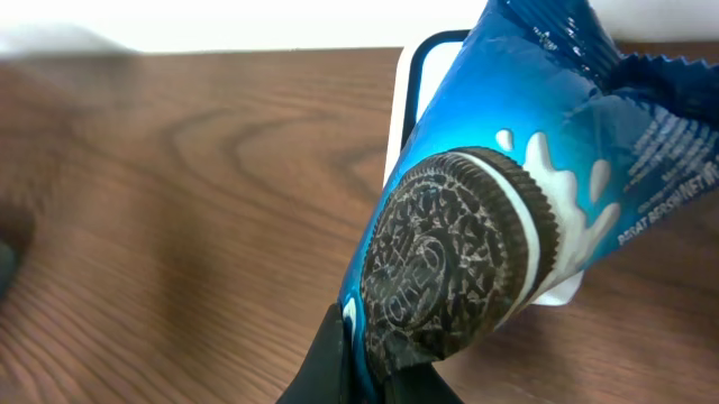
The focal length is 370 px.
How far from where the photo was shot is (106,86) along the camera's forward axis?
0.436 m

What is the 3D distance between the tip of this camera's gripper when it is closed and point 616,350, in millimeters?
154

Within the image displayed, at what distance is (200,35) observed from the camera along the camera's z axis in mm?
354

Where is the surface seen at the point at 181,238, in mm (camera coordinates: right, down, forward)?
(-147, 32, 306)

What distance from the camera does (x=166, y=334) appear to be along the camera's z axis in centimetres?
27.9

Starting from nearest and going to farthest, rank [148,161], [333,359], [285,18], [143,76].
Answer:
[333,359], [285,18], [148,161], [143,76]

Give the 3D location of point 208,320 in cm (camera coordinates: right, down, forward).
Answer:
(-11.0, 8.9, 26.9)

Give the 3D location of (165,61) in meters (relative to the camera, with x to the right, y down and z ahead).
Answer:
(-0.213, -0.156, 0.404)

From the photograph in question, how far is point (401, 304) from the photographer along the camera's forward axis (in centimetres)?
6.5

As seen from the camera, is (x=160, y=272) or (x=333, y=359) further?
(x=160, y=272)

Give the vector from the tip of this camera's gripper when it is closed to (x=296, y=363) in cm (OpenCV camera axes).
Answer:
(-3.8, 6.9, 13.8)

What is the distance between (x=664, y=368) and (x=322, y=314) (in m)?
0.178

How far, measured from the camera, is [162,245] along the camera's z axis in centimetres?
31.2

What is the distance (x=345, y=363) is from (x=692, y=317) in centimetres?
18.9

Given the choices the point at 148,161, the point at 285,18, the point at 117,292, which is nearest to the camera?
the point at 285,18

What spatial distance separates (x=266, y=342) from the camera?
9.65 inches

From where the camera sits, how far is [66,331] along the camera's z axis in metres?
0.322

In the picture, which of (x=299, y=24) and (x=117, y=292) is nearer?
(x=299, y=24)

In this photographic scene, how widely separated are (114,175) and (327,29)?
0.264m

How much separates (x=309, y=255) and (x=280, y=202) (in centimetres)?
5.1

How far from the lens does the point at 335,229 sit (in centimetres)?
25.4

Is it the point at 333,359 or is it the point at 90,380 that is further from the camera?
the point at 90,380

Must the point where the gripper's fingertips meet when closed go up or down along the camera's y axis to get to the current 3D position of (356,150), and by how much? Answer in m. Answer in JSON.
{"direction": "up", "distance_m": 0.071}

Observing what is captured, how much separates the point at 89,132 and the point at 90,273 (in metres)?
0.177

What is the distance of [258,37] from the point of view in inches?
12.94

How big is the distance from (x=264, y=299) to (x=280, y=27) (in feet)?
0.724

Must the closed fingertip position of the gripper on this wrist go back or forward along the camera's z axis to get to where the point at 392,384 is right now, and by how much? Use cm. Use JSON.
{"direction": "back", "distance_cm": 3.4}
